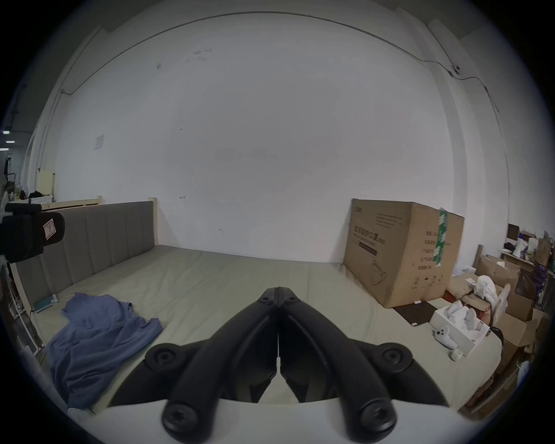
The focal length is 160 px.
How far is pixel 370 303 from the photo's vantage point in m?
0.636

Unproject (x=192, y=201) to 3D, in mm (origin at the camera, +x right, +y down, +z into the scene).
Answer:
(-623, -153, 1100)

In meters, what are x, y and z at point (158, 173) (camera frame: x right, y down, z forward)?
(-0.955, -0.396, 1.054)

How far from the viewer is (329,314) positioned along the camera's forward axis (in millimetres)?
566

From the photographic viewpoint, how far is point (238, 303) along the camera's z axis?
59.5 cm

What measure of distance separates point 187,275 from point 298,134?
1.124 metres

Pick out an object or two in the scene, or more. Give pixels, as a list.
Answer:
- blue short-sleeved shirt [99, 335]

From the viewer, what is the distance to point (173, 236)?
3.709 ft

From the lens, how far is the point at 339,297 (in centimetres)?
69.3

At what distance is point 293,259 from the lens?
46.00 inches

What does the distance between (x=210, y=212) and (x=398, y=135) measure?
1.643m

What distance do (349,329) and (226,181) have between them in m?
1.096

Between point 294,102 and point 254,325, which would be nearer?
point 254,325

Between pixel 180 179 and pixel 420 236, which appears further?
pixel 180 179

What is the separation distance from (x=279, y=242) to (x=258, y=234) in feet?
0.522

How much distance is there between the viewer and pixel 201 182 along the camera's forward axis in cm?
108.2

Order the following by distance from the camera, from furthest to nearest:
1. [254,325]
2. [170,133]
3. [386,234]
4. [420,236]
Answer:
[170,133]
[386,234]
[420,236]
[254,325]

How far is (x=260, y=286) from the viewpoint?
2.482 ft
